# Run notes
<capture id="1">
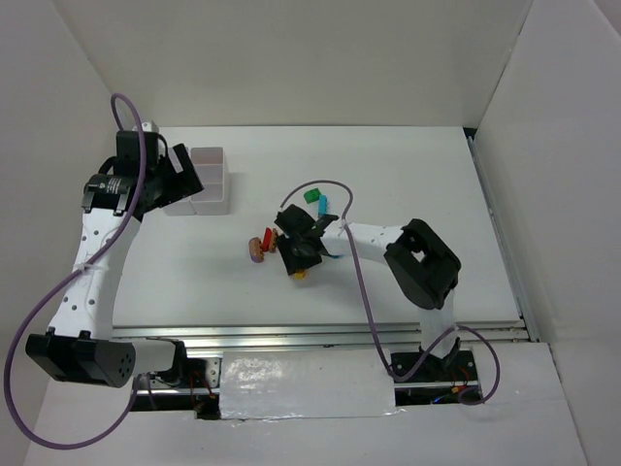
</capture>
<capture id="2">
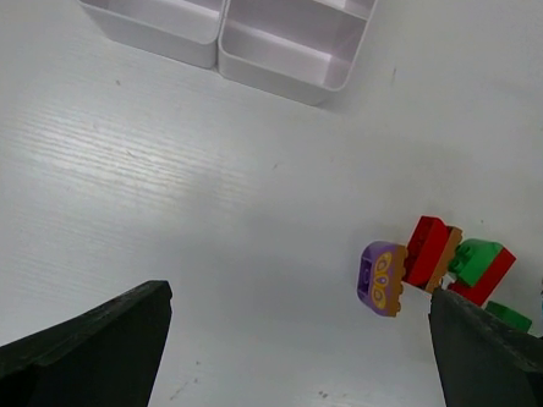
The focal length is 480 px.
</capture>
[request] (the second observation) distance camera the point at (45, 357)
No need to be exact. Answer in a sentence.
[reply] The point at (45, 357) appears at a camera distance of 89 millimetres.
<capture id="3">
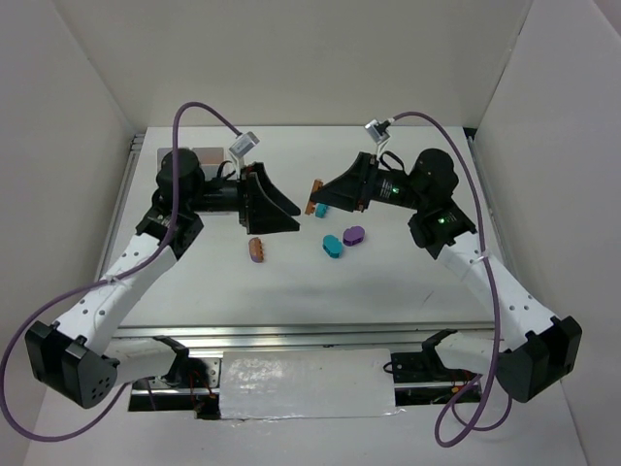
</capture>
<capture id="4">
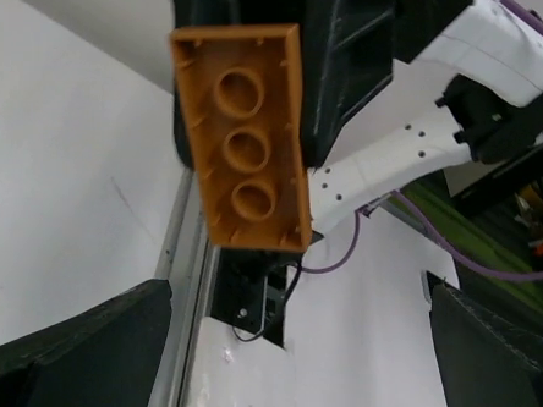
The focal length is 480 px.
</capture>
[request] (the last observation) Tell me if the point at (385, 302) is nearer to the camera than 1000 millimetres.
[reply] Yes.
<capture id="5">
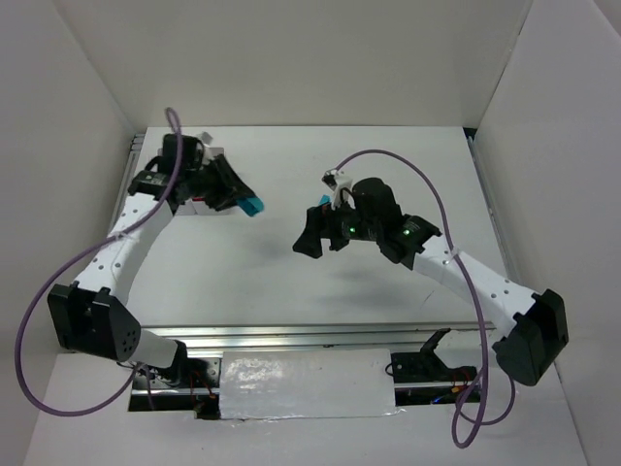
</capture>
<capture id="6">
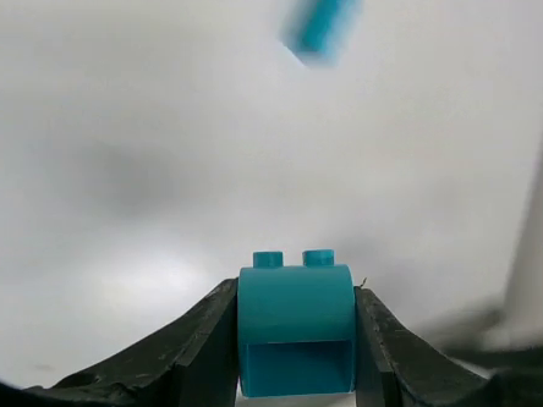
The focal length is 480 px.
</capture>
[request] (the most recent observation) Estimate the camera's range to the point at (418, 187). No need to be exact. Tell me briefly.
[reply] The depth at the point at (418, 187) is 542 millimetres.
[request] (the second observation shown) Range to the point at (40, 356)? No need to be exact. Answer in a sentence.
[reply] The camera sees the point at (40, 356) at a depth of 89 millimetres.
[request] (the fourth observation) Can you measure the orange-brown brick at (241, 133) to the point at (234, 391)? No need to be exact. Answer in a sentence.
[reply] Measured in 3D, the distance from the orange-brown brick at (241, 133) to the point at (234, 391) is 469 millimetres.
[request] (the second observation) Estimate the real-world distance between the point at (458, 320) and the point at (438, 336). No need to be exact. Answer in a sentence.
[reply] The 3D distance between the point at (458, 320) and the point at (438, 336) comes to 21 millimetres.
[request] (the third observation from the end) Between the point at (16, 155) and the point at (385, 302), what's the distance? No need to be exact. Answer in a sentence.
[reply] Measured in 3D, the distance from the point at (16, 155) to the point at (385, 302) is 596 millimetres.
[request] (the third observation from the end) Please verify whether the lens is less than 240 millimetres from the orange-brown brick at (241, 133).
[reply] Yes.
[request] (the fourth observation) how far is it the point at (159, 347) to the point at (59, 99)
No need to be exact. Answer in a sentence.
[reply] The vector from the point at (159, 347) to the point at (59, 99) has a length of 567 millimetres.
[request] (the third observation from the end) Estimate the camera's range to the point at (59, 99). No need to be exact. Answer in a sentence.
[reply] In camera coordinates, the point at (59, 99) has a depth of 635 millimetres.
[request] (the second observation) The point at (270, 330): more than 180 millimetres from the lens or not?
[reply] Yes.
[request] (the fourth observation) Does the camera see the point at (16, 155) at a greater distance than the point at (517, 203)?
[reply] No.
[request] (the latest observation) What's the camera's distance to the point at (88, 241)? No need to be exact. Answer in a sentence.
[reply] The image puts the point at (88, 241) at a depth of 338 millimetres.
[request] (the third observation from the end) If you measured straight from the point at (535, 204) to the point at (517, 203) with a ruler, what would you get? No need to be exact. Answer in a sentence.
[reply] The distance separating the point at (535, 204) and the point at (517, 203) is roughly 160 millimetres.
